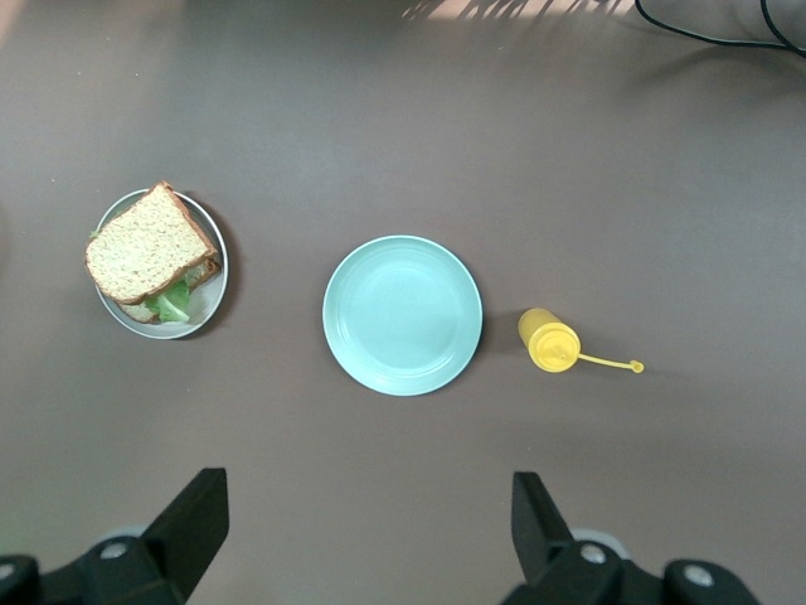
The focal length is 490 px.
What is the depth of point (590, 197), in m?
0.57
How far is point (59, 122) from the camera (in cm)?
67.4
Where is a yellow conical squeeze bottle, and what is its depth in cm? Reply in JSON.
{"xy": [552, 343], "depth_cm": 45.3}
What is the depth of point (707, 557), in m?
0.60
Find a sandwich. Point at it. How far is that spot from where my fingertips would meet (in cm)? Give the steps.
Where the fingertips would meet: at (374, 482), depth: about 16.4 cm
Sandwich: at (149, 255), depth: about 59.6 cm
Ahead = object depth - fingertip depth = 59.6 - 16.4 = 43.2 cm
Right of the fingertips: about -30.5 cm
Down from the fingertips: about -12.0 cm
Total distance = sqrt(ahead^2 + right^2 + down^2) = sqrt(43.2^2 + (-30.5)^2 + (-12.0)^2) = 54.2 cm
